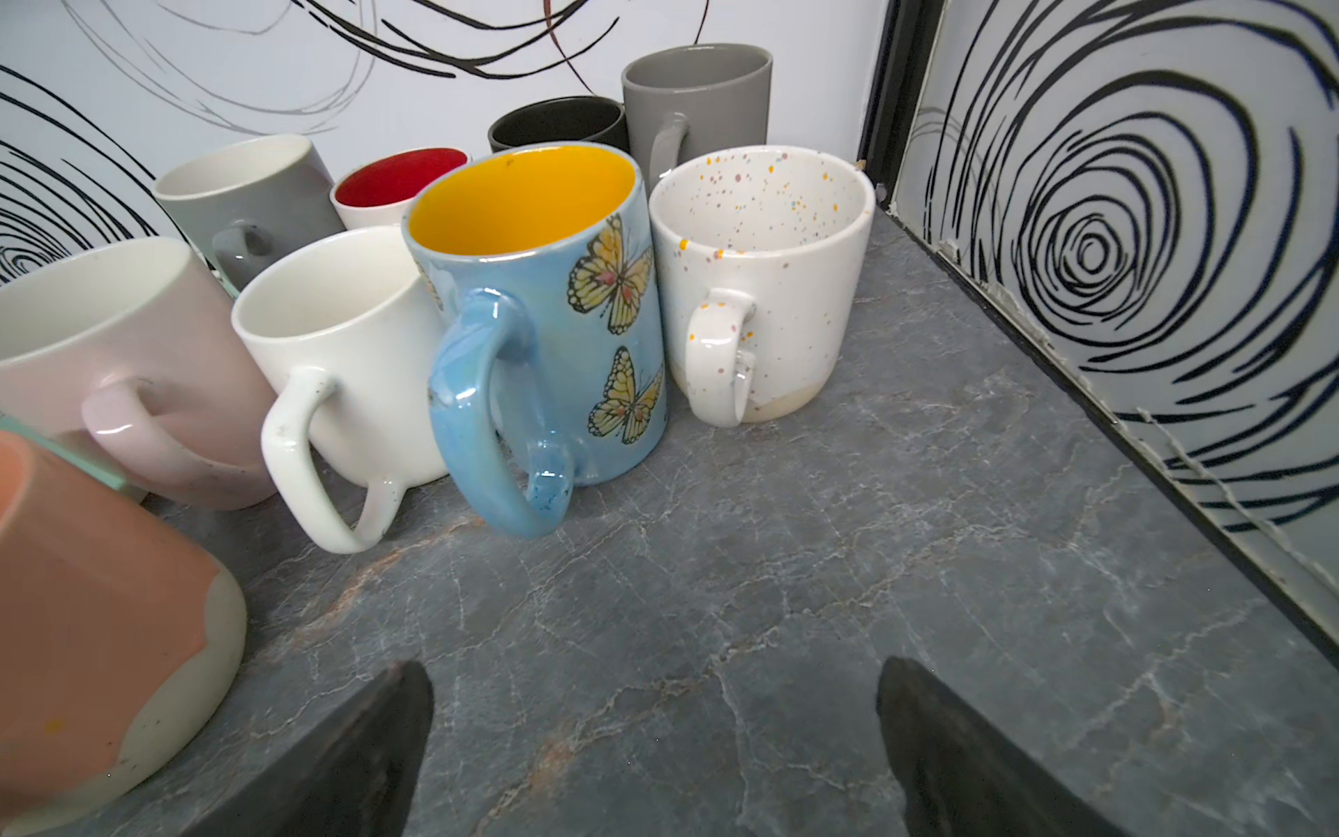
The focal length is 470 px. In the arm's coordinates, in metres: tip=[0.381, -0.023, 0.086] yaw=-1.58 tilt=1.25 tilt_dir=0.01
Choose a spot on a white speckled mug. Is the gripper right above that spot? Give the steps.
White speckled mug: pixel (761, 290)
Going straight down, the gripper lands at: (675, 768)
Gap right in the picture: about 0.037 m
Gap up in the picture: about 0.119 m
Picture right, in the arm's axes = (cos(yaw), sin(yaw)) = (cos(-1.58), sin(-1.58)) = (-0.009, -1.000)
Picture up, in the arm's axes = (-sin(yaw), cos(yaw)) = (1.000, -0.009)
Move = gap right * picture right + gap up * picture up = 0.037 * (-0.009, -1.000) + 0.119 * (1.000, -0.009) = (0.119, -0.038) m
Goal = tip + move = (0.381, -0.023) + (0.119, -0.038) = (0.500, -0.061) m
Length of the move = sqrt(0.119^2 + (-0.038)^2) = 0.125 m
Lined up (within 0.02 m)? 0.125 >= 0.02, so no
